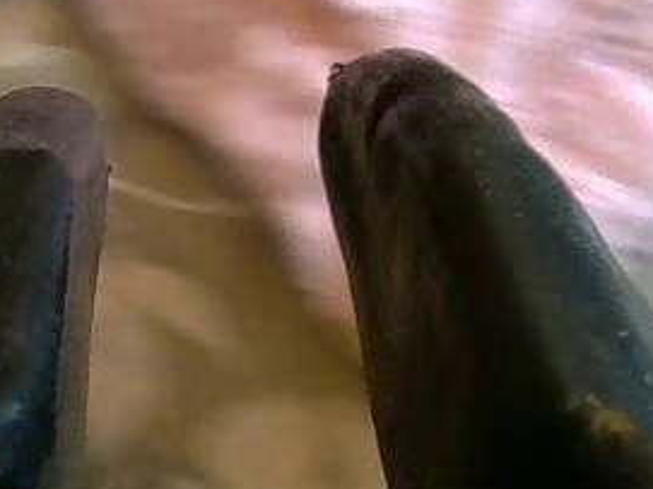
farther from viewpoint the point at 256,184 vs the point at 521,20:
the point at 521,20
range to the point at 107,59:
295 mm
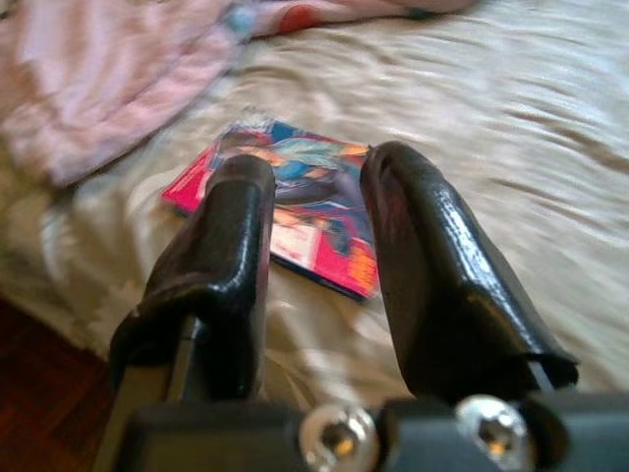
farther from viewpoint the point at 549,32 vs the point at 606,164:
the point at 549,32
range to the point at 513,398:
69 mm
